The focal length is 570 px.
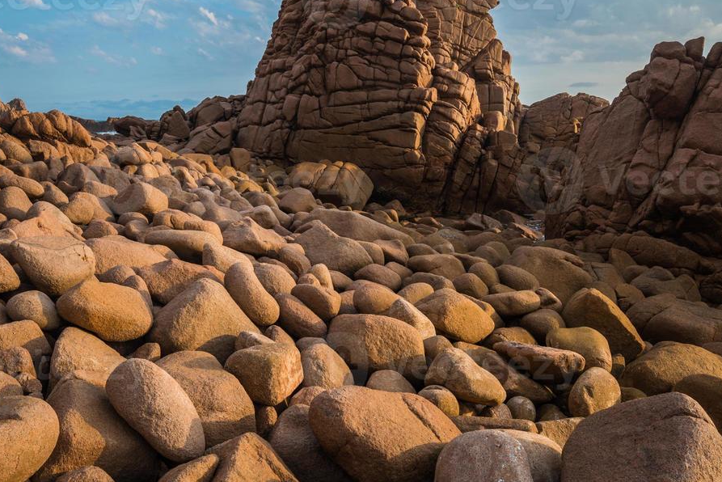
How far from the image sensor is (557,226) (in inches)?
675

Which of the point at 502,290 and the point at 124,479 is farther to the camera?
the point at 502,290

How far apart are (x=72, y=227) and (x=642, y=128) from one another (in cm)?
1446

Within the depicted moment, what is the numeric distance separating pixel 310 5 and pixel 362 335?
28.5 meters

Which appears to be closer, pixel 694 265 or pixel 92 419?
pixel 92 419

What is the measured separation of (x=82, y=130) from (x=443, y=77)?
1622 centimetres

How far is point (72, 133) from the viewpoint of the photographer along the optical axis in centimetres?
1521

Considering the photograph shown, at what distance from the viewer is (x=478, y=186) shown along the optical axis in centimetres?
2507

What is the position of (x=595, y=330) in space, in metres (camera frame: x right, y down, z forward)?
(3.27, 1.23, 7.85)

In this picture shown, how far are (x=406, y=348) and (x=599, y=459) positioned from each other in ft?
9.05

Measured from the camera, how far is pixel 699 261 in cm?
1346

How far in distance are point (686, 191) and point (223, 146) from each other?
66.8ft

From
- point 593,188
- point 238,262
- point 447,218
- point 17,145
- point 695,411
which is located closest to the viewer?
point 695,411

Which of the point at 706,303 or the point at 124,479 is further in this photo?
the point at 706,303

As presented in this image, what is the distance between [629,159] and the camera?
50.6 feet

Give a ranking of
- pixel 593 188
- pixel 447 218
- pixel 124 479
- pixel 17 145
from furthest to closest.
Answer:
pixel 447 218
pixel 593 188
pixel 17 145
pixel 124 479

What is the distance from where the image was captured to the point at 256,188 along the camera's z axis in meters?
18.0

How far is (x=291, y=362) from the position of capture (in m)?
4.95

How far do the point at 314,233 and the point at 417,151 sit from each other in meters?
15.4

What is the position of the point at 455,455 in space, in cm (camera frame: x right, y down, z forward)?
(61, 135, 368)

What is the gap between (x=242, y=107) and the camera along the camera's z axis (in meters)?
31.0

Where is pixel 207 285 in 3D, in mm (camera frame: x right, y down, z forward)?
(-1470, 412, 5618)

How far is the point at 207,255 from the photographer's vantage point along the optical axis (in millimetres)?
6970
